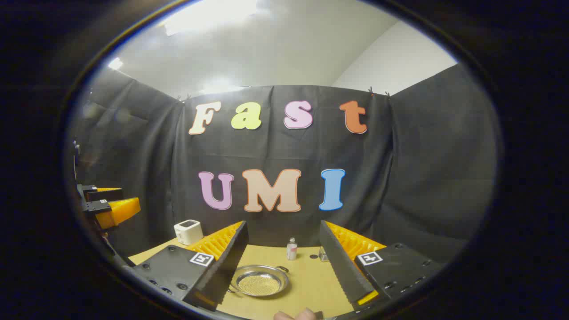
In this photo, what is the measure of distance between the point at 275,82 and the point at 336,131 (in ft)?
7.101

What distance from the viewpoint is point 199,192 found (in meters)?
0.902

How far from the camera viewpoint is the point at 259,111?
0.967 metres

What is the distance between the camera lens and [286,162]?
0.924m

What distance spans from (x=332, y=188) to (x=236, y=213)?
0.682 m

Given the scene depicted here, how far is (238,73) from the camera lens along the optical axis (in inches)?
77.45

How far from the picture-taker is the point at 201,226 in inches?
34.15

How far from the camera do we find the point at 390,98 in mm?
955

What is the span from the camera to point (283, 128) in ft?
3.120

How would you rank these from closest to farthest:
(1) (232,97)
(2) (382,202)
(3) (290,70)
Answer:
1. (2) (382,202)
2. (1) (232,97)
3. (3) (290,70)

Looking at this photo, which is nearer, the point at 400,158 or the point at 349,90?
the point at 400,158

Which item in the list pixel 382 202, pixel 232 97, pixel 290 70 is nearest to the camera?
pixel 382 202

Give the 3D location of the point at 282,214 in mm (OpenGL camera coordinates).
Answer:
(-20, -384, -892)

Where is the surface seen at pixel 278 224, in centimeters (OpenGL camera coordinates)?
(-4.2, -47.1, -88.6)

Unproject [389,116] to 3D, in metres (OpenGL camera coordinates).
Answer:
(0.911, 0.464, -0.943)

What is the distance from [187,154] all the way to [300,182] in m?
0.898

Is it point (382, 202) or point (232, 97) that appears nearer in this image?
point (382, 202)

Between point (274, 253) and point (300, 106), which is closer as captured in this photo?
point (274, 253)

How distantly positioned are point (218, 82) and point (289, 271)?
3.136 meters

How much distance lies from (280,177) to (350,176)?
48.4cm

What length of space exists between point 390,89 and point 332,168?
1.233 meters

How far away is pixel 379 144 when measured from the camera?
2.996 ft

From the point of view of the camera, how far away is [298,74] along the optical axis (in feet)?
7.162
